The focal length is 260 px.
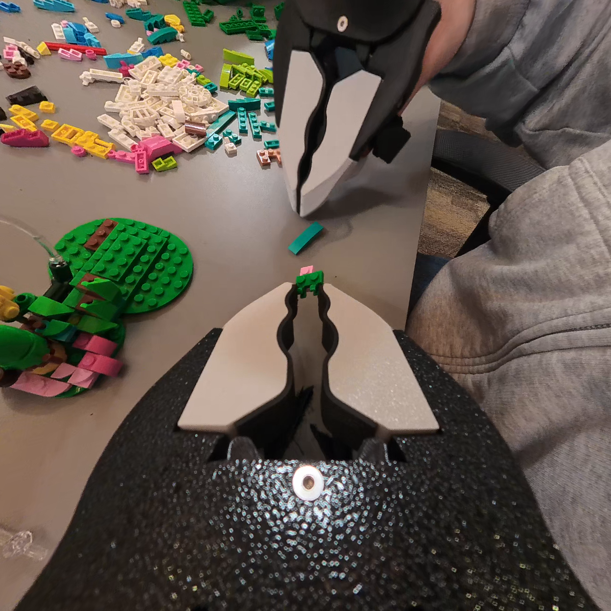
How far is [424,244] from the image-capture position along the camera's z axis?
4.027 feet

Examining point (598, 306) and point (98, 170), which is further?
point (98, 170)

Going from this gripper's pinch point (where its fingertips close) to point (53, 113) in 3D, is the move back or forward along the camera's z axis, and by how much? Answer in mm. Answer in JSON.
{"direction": "forward", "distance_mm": 59}

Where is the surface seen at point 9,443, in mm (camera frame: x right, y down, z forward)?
(-134, 63, 116)

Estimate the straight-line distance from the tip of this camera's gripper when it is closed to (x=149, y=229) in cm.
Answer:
11.7

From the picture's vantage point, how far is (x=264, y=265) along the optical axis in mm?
183

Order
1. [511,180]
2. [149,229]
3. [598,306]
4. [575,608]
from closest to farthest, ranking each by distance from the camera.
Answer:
[575,608] → [598,306] → [149,229] → [511,180]

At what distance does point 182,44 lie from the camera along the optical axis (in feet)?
0.912

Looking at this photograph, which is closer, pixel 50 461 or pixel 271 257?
pixel 50 461

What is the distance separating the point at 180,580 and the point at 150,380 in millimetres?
119

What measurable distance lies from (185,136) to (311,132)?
11.7 cm

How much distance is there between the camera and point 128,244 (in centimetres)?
15.8

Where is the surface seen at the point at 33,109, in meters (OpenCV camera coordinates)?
(-0.212, -0.153, 0.200)

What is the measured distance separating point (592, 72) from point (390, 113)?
18.5 cm

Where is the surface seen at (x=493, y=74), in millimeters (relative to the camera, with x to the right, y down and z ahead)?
(149, -183, 203)

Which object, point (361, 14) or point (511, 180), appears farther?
point (511, 180)

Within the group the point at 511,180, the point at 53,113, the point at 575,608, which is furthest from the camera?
the point at 511,180

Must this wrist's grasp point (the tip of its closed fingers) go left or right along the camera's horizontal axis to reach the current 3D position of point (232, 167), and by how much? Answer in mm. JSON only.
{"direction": "left", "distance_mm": 62}

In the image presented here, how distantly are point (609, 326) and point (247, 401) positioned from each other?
6.26 inches

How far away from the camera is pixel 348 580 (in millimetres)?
39

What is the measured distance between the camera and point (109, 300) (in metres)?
0.128

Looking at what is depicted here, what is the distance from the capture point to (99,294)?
122 mm

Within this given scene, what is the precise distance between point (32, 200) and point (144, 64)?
0.558ft

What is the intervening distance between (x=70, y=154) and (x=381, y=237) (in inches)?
9.66

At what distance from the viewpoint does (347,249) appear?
0.671 ft

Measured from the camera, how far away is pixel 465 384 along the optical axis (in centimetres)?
20.0

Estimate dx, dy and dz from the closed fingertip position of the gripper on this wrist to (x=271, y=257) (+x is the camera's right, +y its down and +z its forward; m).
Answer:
(-0.025, -0.025, 0.044)
